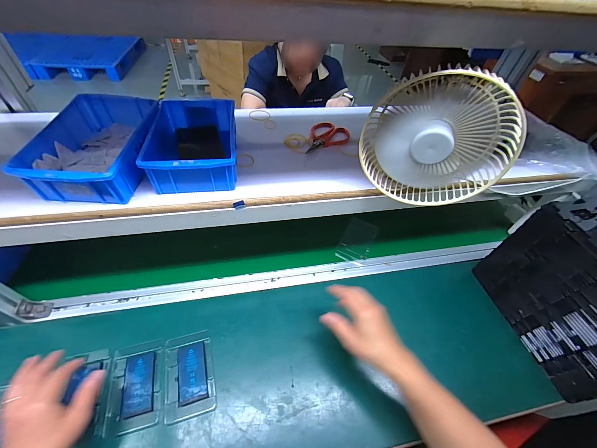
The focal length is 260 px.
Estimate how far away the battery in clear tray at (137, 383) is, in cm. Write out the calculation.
Endpoints: (142, 344), (131, 432)
True size ~ 14.8 cm
Size in the image = sqrt((142 - 131)**2 + (432 - 344)**2) = 89 px
Distance from the camera = focal length * true size / size in the image = 260 * 14.8 / 89 = 43.2 cm
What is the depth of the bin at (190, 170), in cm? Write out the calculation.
Endpoints: (136, 160), (236, 160)
True size ~ 17.1 cm
Size in the image = 236 - 136 = 100 px
Distance from the camera = focal length * true size / size in the image = 260 * 17.1 / 100 = 44.5 cm
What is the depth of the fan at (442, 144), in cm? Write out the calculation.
Endpoints: (359, 138), (526, 138)
True size ~ 24.7 cm
Size in the image = 526 - 359 = 167 px
Distance from the camera = focal length * true size / size in the image = 260 * 24.7 / 167 = 38.5 cm
